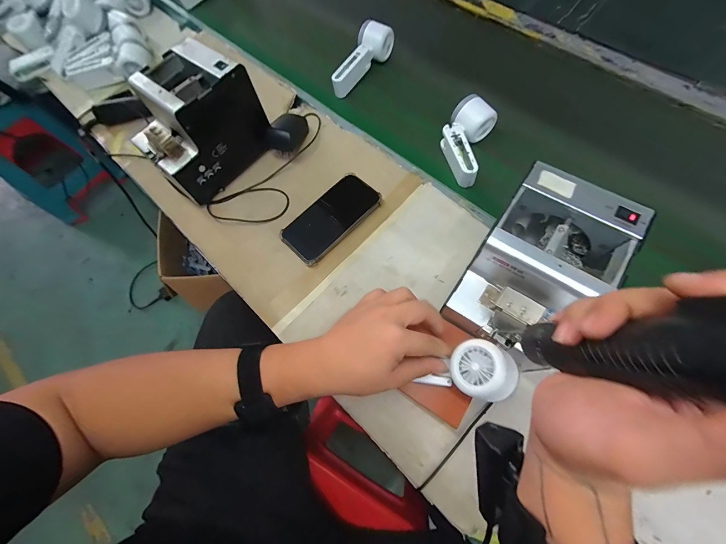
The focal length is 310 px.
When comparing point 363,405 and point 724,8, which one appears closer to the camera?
point 363,405

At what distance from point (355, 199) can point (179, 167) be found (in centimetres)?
27.0

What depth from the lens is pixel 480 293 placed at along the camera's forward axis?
358mm

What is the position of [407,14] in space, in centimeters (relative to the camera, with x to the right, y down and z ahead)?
(11.2, -65.4, 78.8)

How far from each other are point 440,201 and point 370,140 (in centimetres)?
17.9

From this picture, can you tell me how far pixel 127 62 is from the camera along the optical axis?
664mm

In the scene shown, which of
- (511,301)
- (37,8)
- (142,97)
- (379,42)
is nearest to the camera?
(511,301)

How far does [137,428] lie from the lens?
0.887 ft

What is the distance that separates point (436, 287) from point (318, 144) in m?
0.337

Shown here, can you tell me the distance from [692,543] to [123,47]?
3.927 feet

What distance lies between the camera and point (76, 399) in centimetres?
26.6

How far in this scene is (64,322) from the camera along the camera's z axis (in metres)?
1.591

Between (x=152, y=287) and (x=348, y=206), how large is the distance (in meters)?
1.290

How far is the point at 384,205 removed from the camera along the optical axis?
0.500 m

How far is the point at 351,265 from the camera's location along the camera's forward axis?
1.539ft

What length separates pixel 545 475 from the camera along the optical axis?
7.02 inches

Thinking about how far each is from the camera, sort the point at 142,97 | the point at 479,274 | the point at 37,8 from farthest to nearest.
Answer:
the point at 37,8 > the point at 142,97 > the point at 479,274

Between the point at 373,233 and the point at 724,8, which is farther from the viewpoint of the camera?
the point at 724,8

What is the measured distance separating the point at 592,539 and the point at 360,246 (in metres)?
0.385

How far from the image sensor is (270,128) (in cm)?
54.2

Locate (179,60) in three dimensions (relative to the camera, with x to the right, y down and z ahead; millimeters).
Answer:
(-290, -335, 491)

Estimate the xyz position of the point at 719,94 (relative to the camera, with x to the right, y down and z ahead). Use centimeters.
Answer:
(64.3, -32.0, 56.0)

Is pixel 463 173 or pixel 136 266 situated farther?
pixel 136 266
